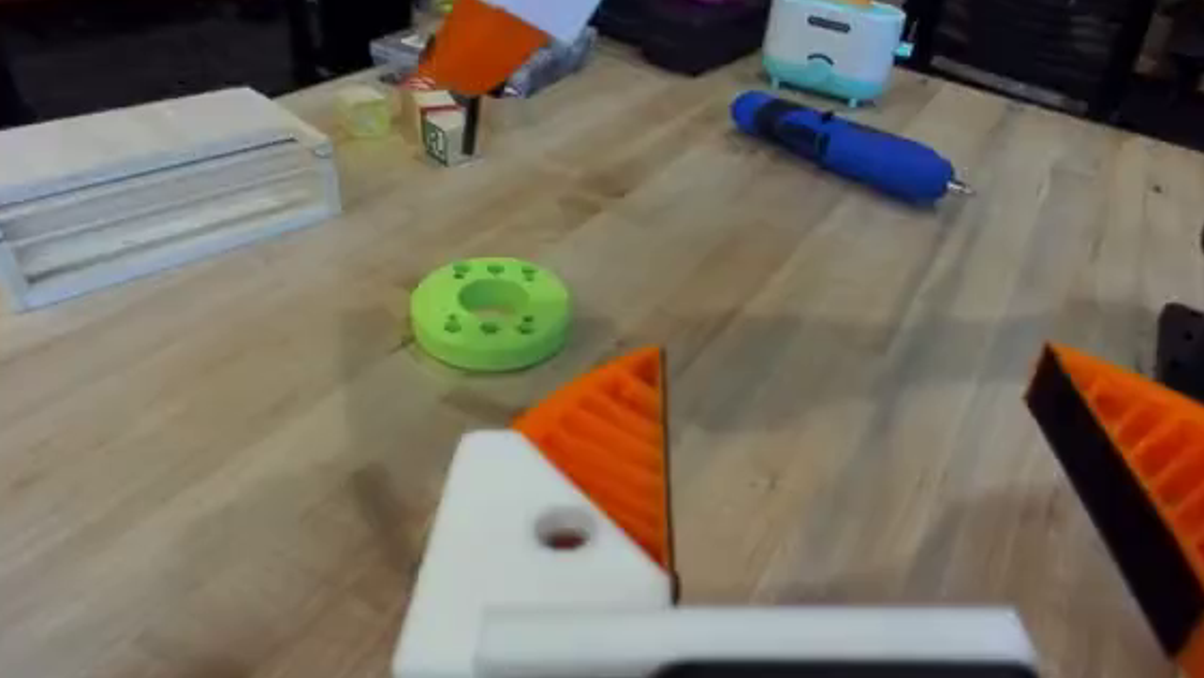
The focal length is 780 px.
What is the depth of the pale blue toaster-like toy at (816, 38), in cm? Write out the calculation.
True span: about 12.8 cm
Edges: (768, 26), (893, 57)
Span in pixels = sqrt((893 - 768)^2 + (57 - 26)^2) = 129 px
Distance from the camera = focal length * true span / span in pixels = 780 * 12.8 / 129 = 77.4 cm
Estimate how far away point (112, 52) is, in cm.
283.1
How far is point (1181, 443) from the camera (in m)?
0.163
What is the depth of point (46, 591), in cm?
29.1
